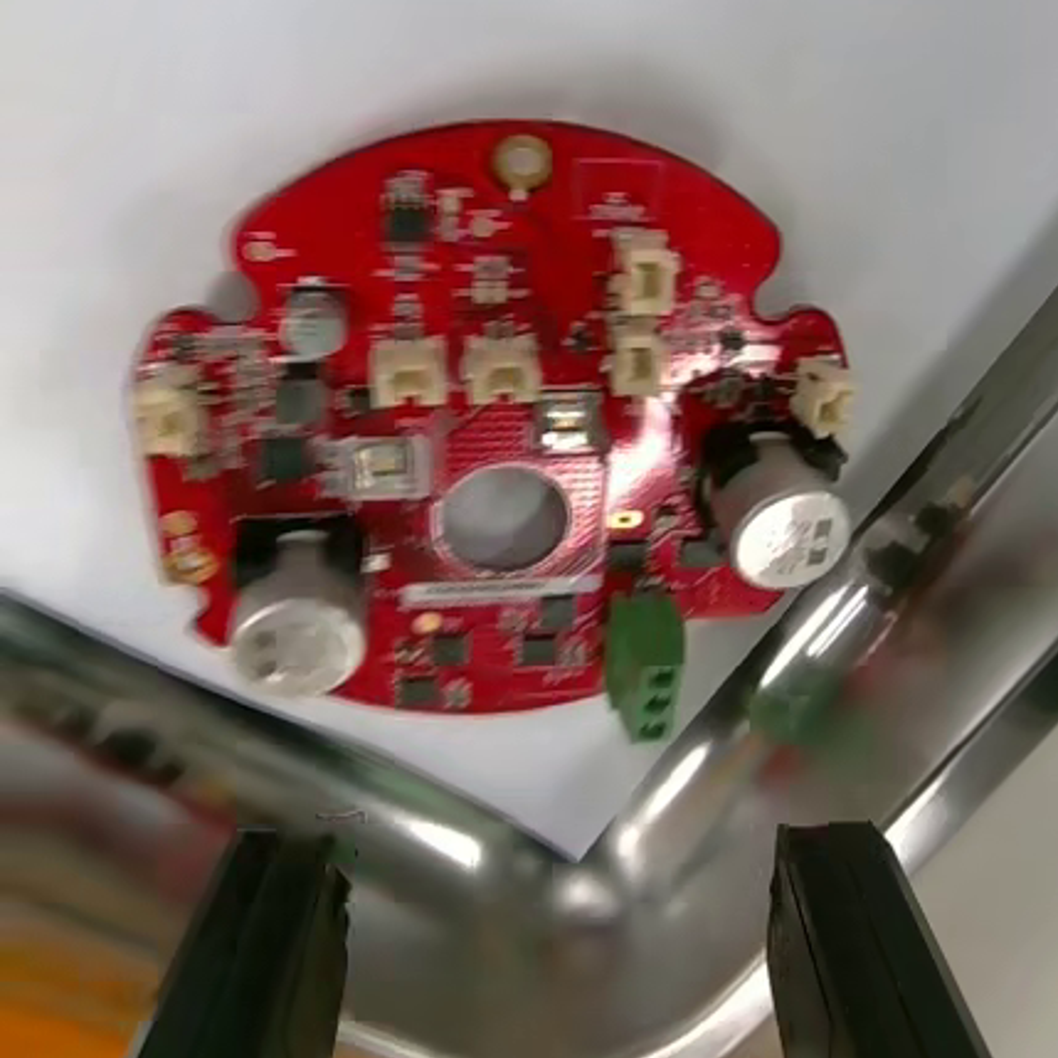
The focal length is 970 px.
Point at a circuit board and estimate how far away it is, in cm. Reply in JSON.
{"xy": [504, 393], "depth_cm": 11.5}
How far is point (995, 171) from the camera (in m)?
0.135
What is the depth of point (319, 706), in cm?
14.6
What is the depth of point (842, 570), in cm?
15.0
